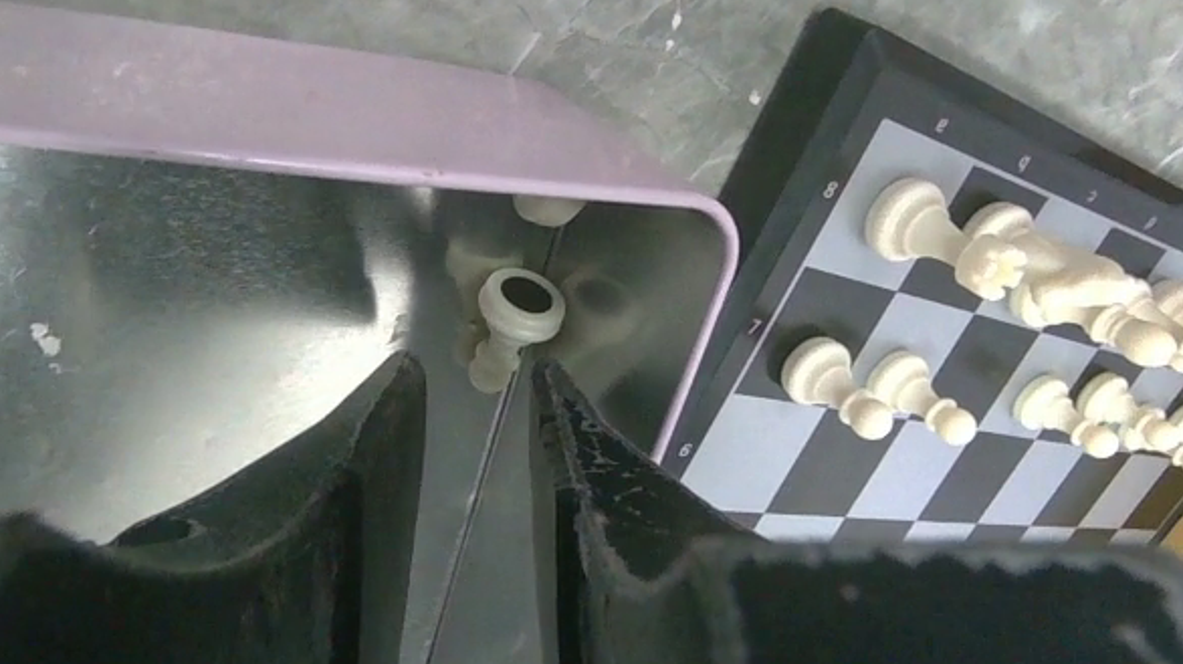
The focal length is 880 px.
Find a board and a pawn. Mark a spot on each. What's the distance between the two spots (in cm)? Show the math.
Board: at (879, 118), depth: about 16.7 cm
Pawn: at (818, 384), depth: about 18.5 cm
Offset across the image: about 5.4 cm
Depth offset = 18.5 - 16.7 = 1.8 cm
Total distance = sqrt(offset across the image^2 + depth offset^2) = sqrt(5.4^2 + 1.8^2) = 5.7 cm
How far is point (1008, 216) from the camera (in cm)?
18.8
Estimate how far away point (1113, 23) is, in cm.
20.7
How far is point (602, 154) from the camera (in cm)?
12.1
